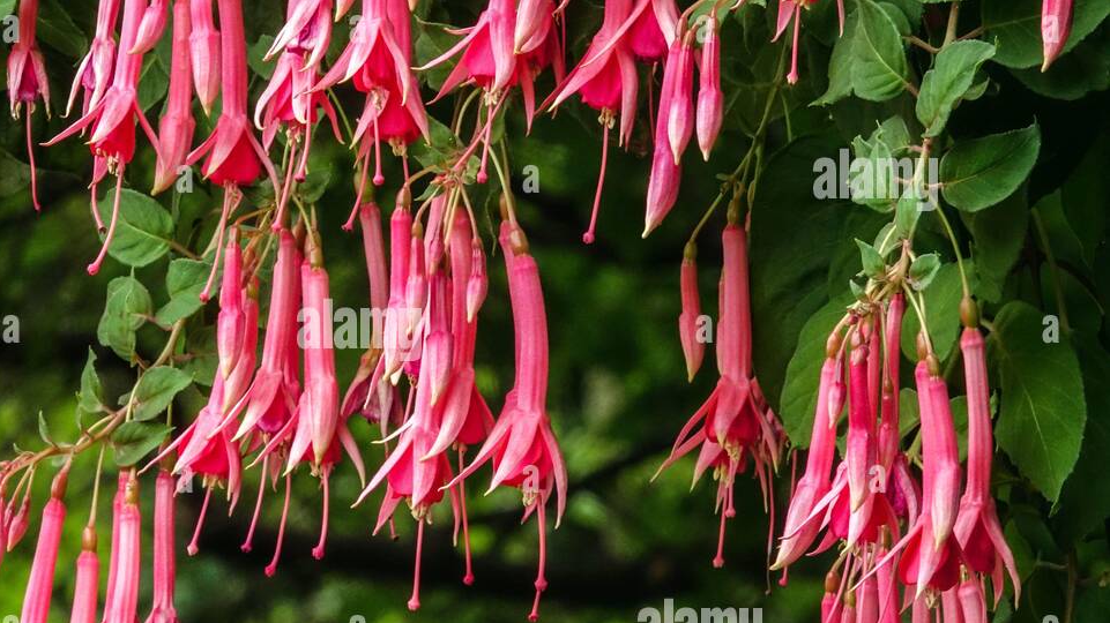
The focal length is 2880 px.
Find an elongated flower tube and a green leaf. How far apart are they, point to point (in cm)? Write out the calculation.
Elongated flower tube: at (526, 405), depth ~ 67.3 cm
Green leaf: at (1036, 399), depth ~ 66.9 cm
Gap across the image ~ 11.9 cm
Depth gap = 67.3 - 66.9 = 0.4 cm
Distance = sqrt(gap across the image**2 + depth gap**2) = sqrt(11.9**2 + 0.4**2) = 11.9 cm
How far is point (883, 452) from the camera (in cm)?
62.9
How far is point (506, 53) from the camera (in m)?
0.629
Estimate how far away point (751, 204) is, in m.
0.725
